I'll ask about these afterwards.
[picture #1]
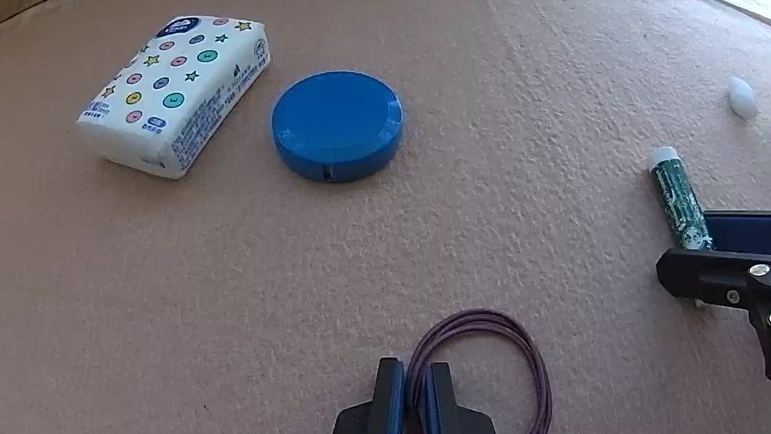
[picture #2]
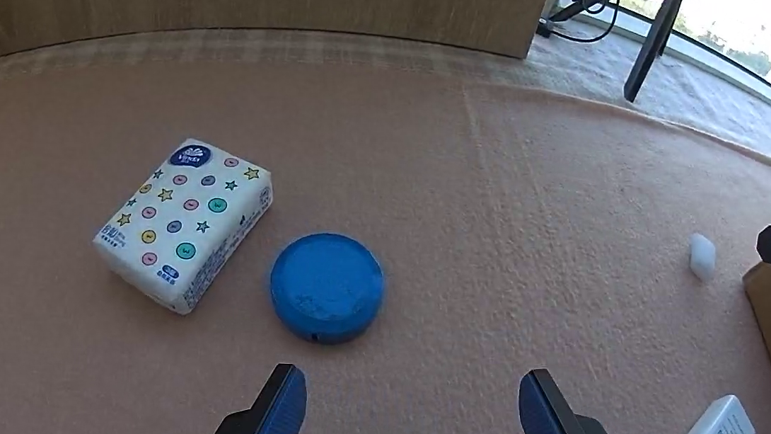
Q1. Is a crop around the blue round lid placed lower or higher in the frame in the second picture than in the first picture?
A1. lower

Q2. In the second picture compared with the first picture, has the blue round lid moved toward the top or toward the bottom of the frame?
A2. toward the bottom

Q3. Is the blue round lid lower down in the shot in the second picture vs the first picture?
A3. yes

